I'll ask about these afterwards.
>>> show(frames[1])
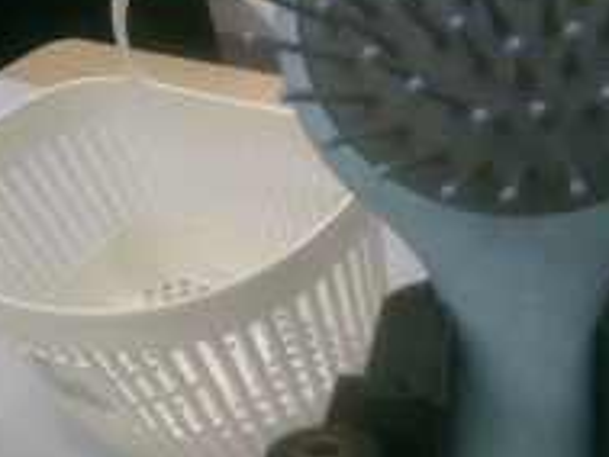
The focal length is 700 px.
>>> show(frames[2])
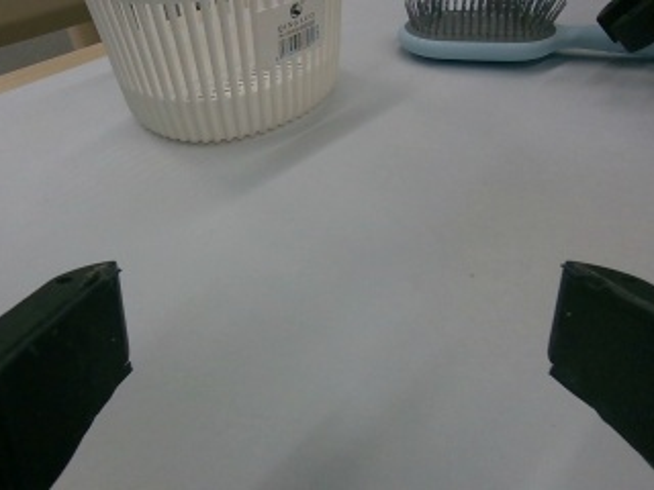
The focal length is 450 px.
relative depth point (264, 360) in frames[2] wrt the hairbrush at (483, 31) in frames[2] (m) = -0.175
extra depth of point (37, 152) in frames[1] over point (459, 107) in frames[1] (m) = 0.234
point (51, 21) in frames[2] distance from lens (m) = 1.379
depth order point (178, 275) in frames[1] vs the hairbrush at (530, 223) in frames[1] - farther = point (178, 275) in frames[1]
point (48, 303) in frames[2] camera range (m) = 0.070
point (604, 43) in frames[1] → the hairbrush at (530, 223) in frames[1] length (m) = 0.023
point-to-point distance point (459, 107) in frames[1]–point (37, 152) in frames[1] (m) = 0.266
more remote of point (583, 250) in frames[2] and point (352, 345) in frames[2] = point (583, 250) in frames[2]
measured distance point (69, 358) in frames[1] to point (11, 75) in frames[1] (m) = 0.461
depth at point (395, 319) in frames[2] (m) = 0.183
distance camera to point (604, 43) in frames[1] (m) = 0.078
